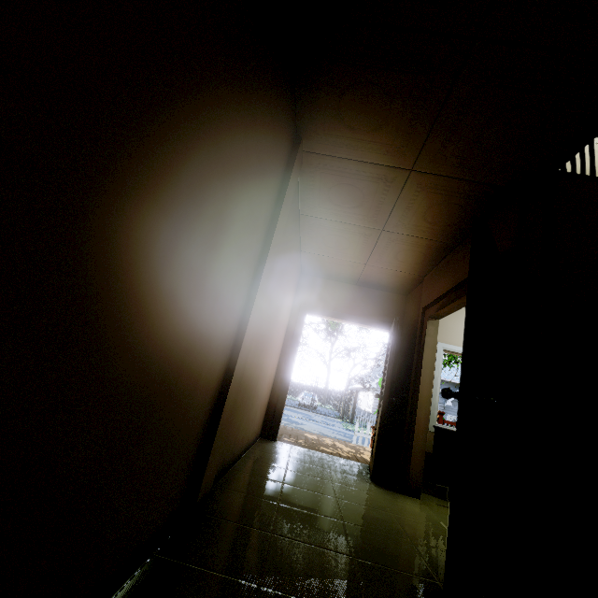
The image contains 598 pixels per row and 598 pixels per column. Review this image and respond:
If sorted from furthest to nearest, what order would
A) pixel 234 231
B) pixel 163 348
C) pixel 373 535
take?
pixel 373 535
pixel 234 231
pixel 163 348

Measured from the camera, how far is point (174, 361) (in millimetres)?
1173

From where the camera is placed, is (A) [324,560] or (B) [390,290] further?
(B) [390,290]

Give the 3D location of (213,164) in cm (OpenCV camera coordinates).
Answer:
(-33, -51, 114)

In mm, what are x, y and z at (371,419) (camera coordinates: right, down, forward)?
(5843, 9688, 24125)

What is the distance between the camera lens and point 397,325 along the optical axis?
416 centimetres

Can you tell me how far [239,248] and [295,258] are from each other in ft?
8.34

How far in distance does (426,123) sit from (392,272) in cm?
258

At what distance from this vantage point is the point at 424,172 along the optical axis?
2535mm

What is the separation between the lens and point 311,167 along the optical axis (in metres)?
2.79

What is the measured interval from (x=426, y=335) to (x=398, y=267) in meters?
1.05

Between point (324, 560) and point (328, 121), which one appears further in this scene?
point (328, 121)

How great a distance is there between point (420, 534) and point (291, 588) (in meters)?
1.49

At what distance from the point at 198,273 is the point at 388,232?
2.80 metres

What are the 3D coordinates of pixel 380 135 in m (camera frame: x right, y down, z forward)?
(0.63, -1.25, 2.29)

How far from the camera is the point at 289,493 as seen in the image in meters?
2.54

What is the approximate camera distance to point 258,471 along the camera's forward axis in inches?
116

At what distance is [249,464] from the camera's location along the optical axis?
308cm

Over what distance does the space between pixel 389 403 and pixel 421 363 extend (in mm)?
1248

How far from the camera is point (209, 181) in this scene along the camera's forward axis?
44.9 inches

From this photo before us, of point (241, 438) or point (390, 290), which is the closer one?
point (241, 438)

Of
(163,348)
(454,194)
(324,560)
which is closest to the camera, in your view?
(163,348)

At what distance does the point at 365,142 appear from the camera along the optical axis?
2379 mm
